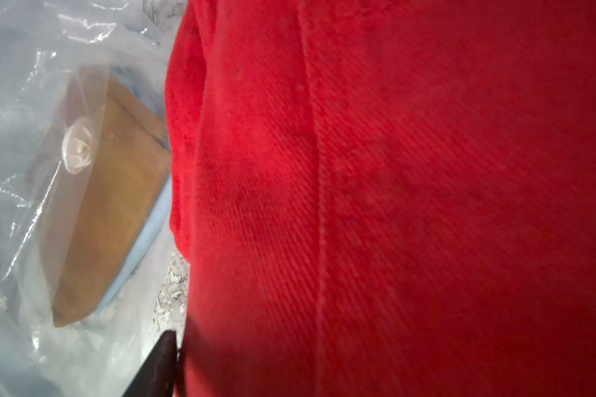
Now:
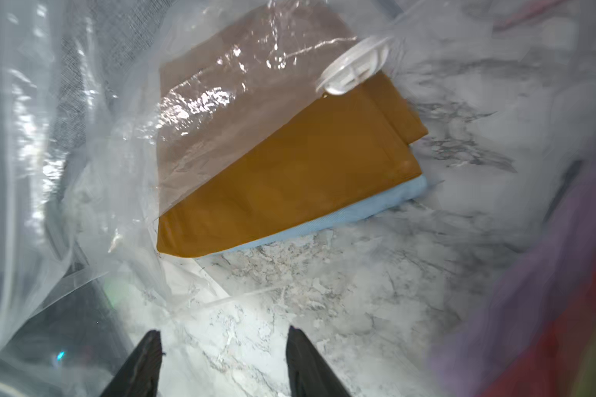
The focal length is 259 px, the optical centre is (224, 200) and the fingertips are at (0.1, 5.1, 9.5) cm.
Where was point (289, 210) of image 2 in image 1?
[121, 235]
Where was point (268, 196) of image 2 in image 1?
[107, 233]
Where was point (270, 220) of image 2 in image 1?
[114, 251]
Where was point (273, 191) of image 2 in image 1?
[108, 228]
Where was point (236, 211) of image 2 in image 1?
[93, 259]
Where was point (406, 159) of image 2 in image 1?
[160, 153]
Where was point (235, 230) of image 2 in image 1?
[97, 274]
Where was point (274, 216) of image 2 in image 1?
[115, 246]
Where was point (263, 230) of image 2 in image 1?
[114, 261]
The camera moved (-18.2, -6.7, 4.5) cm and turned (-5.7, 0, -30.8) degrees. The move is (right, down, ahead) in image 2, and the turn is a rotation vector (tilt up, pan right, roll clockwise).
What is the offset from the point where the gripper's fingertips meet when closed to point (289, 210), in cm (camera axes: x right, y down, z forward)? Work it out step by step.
Same point in image 1: (121, 235)
Lens distortion: small
Without the rotation = (121, 235) rotated by (5.7, 0, 30.8) degrees = (124, 153)
Parallax in x = 124 - 289 = -165 px
Pixels from centre = 124 - 224 = -100 px
Depth = (focal length * move right - pixels from centre * move ahead) / parallax = (259 * (-18.2) - (-100) * 4.5) / (-165) = (-4713.8 - (-450)) / (-165) = -4263.8 / (-165) = 25.8 cm
Right of the camera = (x - centre x) * depth / focal length = (289 - 224) * 25.8 / 259 = 6.5 cm
Down from the camera = (y - centre y) * depth / focal length = (210 - 200) * 25.8 / 259 = 1.0 cm
From the fingertips = (right, down, depth) - fingertips = (6.5, 1.0, 25.8) - (0.1, 5.1, 9.5) = (6.4, -4.1, 16.3) cm
Between the fingers? no
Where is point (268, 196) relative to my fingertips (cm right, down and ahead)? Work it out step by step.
Same point in image 1: (107, 233)
Lens distortion: small
Without the rotation = (107, 233) rotated by (5.7, 0, 30.8) degrees = (113, 144)
Parallax in x = 113 - 268 = -155 px
Pixels from centre = 113 - 224 = -111 px
Depth = (focal length * move right - pixels from centre * move ahead) / parallax = (259 * (-18.2) - (-111) * 4.5) / (-155) = (-4713.8 - (-499.5)) / (-155) = -4214.3 / (-155) = 27.2 cm
Right of the camera = (x - centre x) * depth / focal length = (268 - 224) * 27.2 / 259 = 4.6 cm
Down from the camera = (y - centre y) * depth / focal length = (196 - 200) * 27.2 / 259 = -0.4 cm
From the fingertips = (right, down, depth) - fingertips = (4.6, -0.4, 27.2) - (0.1, 5.1, 9.5) = (4.5, -5.5, 17.7) cm
Between the fingers? no
